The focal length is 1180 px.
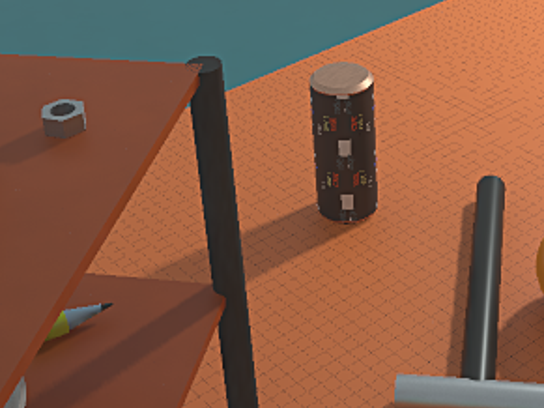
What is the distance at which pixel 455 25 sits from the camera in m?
1.32

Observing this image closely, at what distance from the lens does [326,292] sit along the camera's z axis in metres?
0.94

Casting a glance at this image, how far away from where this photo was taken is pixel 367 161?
98.4 centimetres

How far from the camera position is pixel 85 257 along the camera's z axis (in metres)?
0.49
